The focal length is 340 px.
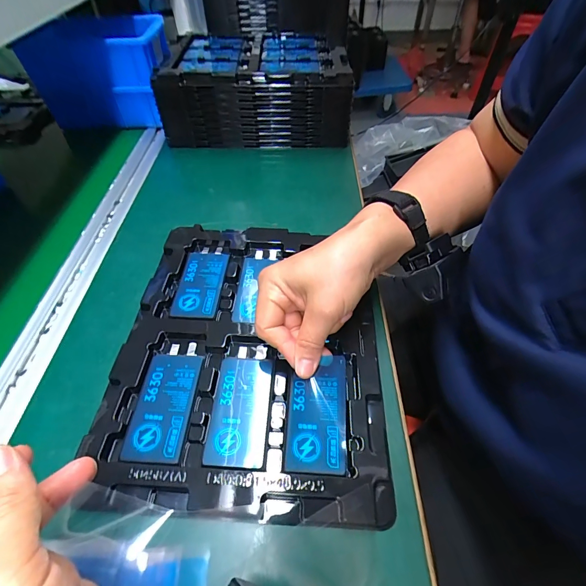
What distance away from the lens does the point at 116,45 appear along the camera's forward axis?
0.47 m

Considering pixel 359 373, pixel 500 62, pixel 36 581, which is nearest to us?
pixel 36 581

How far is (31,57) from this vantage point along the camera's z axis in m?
0.48

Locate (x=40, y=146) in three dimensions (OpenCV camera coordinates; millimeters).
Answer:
(-422, -245, 568)

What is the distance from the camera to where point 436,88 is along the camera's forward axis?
228.5cm

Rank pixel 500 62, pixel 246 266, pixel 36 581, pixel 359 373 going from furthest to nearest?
pixel 500 62
pixel 246 266
pixel 359 373
pixel 36 581

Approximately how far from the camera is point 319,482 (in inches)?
8.98

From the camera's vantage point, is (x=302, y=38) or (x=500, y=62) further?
(x=500, y=62)

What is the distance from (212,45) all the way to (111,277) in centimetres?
42.1

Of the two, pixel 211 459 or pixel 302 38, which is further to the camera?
pixel 302 38

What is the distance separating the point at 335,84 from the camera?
1.528ft

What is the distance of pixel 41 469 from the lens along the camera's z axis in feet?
0.80

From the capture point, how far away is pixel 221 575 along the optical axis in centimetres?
20.6

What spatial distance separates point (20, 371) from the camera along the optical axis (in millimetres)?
297

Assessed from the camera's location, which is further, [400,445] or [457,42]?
[457,42]

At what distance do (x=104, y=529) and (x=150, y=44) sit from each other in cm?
57.7

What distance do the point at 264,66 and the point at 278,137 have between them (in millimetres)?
92

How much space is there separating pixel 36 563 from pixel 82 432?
0.527ft

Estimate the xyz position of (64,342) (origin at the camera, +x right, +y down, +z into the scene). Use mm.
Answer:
(-206, 45, 306)

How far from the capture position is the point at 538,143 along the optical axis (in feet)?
0.68

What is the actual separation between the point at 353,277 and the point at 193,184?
0.32m

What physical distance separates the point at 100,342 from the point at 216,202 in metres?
0.23

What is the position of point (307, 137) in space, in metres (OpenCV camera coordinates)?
(0.023, -0.237, 0.516)
